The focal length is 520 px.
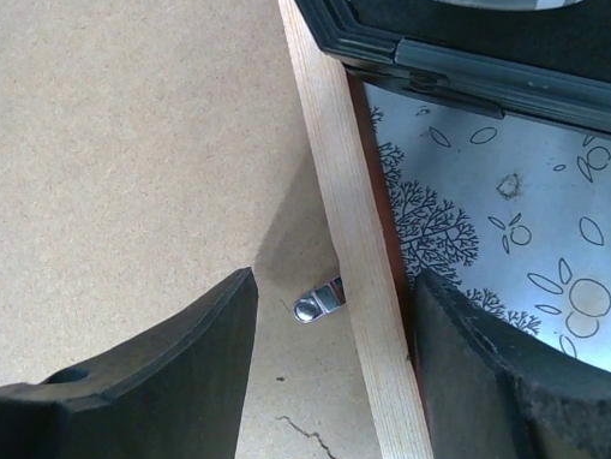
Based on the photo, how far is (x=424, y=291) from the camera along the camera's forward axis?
129 mm

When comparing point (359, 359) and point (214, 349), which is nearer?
point (214, 349)

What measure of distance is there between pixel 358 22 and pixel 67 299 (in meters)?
0.14

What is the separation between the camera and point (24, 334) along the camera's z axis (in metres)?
0.20

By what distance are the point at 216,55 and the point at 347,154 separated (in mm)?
56

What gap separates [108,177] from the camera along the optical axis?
7.01 inches

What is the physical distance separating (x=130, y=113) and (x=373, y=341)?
108mm

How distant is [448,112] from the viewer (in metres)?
0.14

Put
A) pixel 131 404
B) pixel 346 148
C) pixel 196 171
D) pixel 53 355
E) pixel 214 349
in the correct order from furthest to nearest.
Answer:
1. pixel 53 355
2. pixel 196 171
3. pixel 346 148
4. pixel 214 349
5. pixel 131 404

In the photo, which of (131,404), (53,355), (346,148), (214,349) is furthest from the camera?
(53,355)

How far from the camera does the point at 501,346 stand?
0.09m

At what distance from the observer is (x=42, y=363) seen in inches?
7.63

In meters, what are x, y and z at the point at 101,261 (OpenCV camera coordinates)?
(-0.069, 0.011, 0.181)

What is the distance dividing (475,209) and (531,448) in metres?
0.09

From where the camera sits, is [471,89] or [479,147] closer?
[471,89]

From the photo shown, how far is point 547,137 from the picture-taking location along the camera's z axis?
0.445 feet

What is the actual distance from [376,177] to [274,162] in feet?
0.11

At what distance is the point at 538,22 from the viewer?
0.09 meters

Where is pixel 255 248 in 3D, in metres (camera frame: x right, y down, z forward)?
(-0.015, 0.006, 0.163)

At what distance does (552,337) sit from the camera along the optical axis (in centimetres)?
14.0

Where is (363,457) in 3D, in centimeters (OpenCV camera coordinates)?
(1.8, 7.0, 16.1)

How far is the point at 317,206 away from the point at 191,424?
0.08 meters

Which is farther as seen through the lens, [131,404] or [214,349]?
[214,349]
